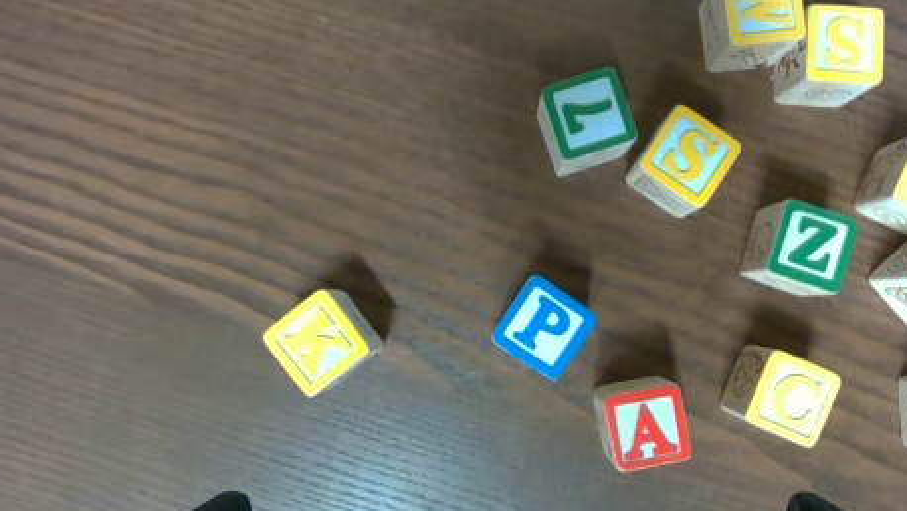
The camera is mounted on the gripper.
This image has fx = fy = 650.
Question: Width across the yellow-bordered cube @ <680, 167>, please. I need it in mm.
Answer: About 32 mm

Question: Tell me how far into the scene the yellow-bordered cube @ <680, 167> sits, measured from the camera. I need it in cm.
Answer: About 24.5 cm

